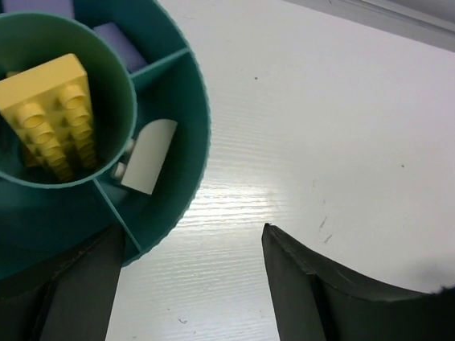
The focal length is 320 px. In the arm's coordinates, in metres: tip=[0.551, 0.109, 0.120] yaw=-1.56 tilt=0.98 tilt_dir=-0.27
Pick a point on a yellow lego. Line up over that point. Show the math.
Yellow lego: pixel (43, 100)
Spot straight below the gripper: (146, 224)
Error right in the image ≈ -0.062 m
Error up in the image ≈ 0.051 m
Image right, in the arm's axes = (cos(yaw), sin(yaw)) = (cos(-1.56), sin(-1.56)) = (0.011, -1.000)
Image up, in the arm's axes = (-sin(yaw), cos(yaw)) = (1.000, 0.011)
Move = error right × image right + error up × image up = -0.062 × (0.011, -1.000) + 0.051 × (1.000, 0.011) = (0.050, 0.063) m
New position = tip + move = (0.551, 0.109) + (0.050, 0.063) = (0.601, 0.172) m
Length of the move = √(0.050² + 0.063²) = 0.080 m
Lined up to begin with (within 0.02 m)? 0.080 ≥ 0.02, so no
